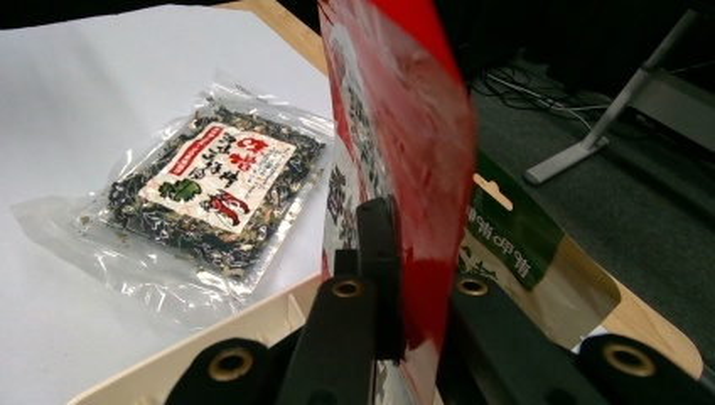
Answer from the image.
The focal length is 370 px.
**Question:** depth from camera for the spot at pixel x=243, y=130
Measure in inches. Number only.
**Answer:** 15

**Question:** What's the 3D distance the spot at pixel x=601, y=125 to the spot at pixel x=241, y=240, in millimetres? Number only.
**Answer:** 1573

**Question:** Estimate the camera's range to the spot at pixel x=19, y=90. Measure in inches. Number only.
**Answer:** 16

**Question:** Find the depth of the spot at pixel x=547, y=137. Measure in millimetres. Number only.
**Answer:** 1581

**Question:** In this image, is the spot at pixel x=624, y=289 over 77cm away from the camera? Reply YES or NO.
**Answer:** NO.

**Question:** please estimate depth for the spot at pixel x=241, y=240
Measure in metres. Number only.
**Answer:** 0.31

